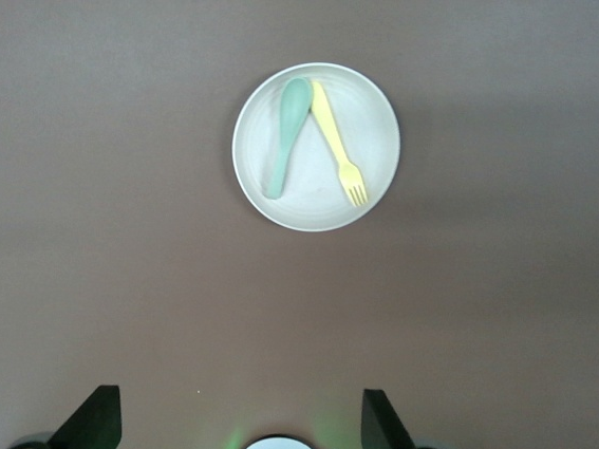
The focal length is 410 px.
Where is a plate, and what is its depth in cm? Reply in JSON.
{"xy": [370, 127], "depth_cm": 49.7}
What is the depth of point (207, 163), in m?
0.522
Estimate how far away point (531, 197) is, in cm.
52.8
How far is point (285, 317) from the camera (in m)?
0.608
